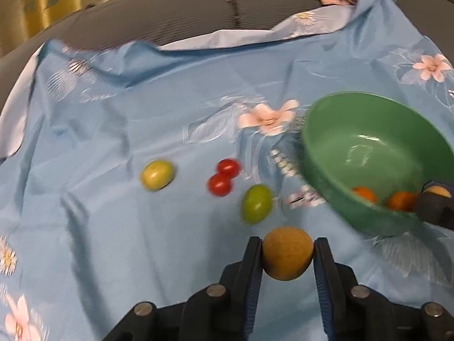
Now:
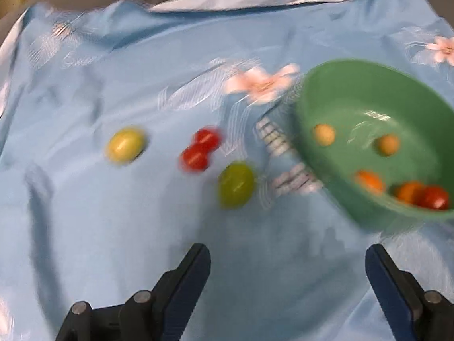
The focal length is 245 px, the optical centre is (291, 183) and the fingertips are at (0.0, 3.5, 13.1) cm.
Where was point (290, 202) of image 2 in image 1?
[301, 215]
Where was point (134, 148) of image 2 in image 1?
[165, 177]
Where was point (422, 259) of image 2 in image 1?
[413, 256]
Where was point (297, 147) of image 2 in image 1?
[303, 171]
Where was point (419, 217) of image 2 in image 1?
[408, 222]
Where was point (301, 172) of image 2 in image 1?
[307, 191]
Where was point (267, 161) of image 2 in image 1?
[280, 184]
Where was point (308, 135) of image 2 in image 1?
[311, 159]
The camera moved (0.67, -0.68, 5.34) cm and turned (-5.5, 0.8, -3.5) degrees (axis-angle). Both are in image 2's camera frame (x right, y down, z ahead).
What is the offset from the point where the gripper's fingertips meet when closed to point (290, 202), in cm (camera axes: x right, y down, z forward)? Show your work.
Match in image 1: (301, 215)
Lens distortion: small
With the camera's turn undone = (301, 215) rotated by (5.5, -0.8, 3.5) degrees = (296, 192)
Disparity in y = 192 − 202 = -10 px
Pixels from centre = 192 − 183 = 9 px
Depth = (focal length × move down − pixels from centre × move ahead) ÷ disparity = (245 × (-0.68) − 9 × 5.34) ÷ (-10) = (-166.6 − 48.06) ÷ (-10) = -214.66 ÷ (-10) = 21.5 cm
Right of the camera = (x − centre x) × depth ÷ focal length = (290 − 291) × 21.5 ÷ 245 = -0.1 cm
Down from the camera = (y − centre y) × depth ÷ focal length = (202 − 183) × 21.5 ÷ 245 = 1.7 cm
Offset = (right, down, depth) − fingertips = (-0.1, 1.7, 21.5) − (0.0, 3.5, 13.1) = (-0.1, -1.8, 8.4) cm
Between the fingers? no
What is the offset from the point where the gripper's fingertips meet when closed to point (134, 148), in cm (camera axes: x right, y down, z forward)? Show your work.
Match in image 1: (165, 177)
Lens distortion: too large to triangulate
Depth ≈ 21.5 cm
Right of the camera ≈ -16.3 cm
Down from the camera ≈ -3.6 cm
Offset = (right, down, depth) − fingertips = (-16.3, -3.6, 21.5) − (0.0, 3.5, 13.1) = (-16.3, -7.1, 8.4) cm
Between the fingers? no
